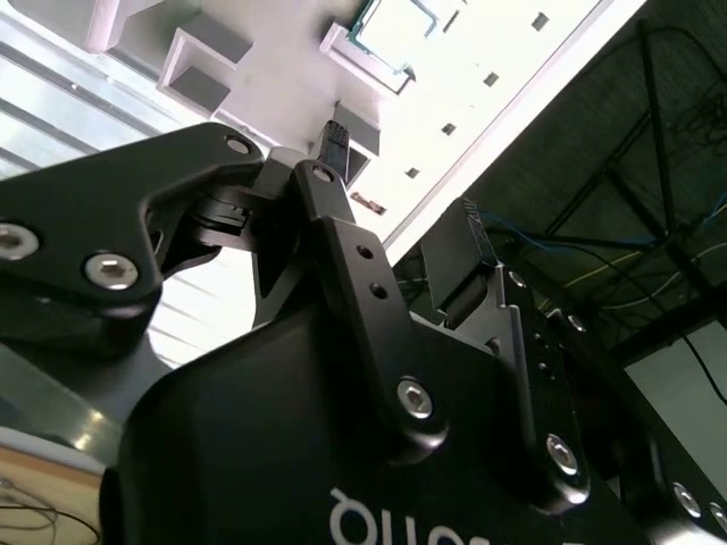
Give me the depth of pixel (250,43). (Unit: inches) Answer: Approximately 10.5 inches.
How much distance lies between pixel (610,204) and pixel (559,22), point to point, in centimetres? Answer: Around 114.3 centimetres.
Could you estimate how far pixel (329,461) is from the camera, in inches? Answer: I'd say 2.5 inches.
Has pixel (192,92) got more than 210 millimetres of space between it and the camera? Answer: yes
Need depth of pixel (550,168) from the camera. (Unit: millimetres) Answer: Estimated at 1205 millimetres.
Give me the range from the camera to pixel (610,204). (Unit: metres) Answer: Pixel (610,204) sits about 1.244 metres away.
